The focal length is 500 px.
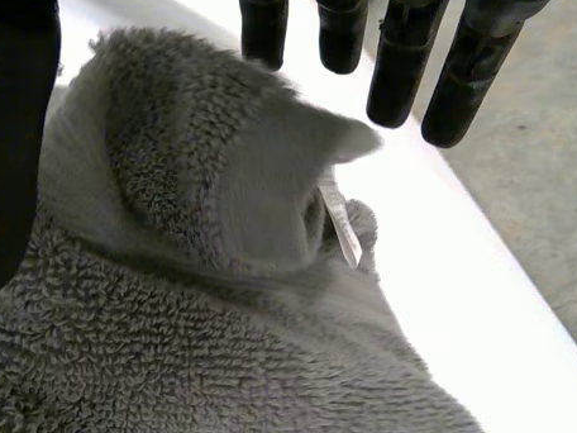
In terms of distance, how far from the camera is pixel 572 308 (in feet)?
1.96

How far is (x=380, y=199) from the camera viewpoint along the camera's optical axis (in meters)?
0.45

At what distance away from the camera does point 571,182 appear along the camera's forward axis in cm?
62.5

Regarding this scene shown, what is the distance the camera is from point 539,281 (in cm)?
62.5

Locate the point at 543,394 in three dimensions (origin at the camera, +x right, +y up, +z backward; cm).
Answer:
(21.8, -15.3, -43.8)

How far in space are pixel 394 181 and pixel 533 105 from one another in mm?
282

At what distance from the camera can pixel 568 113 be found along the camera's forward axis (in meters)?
0.64

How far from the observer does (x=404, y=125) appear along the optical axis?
688 millimetres

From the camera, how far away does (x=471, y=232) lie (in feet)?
1.92

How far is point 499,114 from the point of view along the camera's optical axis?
2.292ft

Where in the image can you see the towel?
(222, 428)

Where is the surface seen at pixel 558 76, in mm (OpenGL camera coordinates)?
(334, 173, -658)
